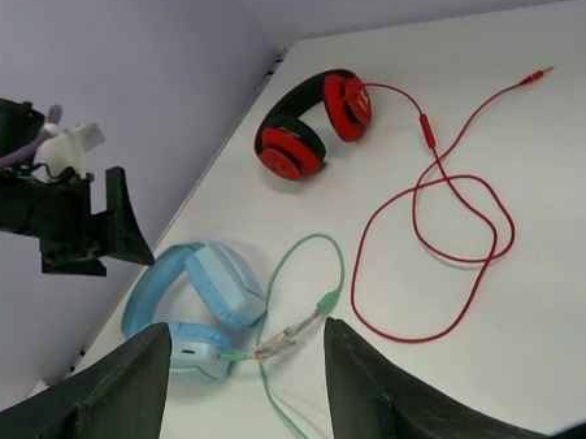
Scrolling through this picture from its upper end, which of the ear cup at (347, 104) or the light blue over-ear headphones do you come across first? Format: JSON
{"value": "the ear cup"}
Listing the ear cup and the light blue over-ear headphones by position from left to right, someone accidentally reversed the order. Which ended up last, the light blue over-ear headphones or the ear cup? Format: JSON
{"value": "the light blue over-ear headphones"}
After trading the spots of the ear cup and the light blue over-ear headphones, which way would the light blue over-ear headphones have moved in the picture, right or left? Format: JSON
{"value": "right"}
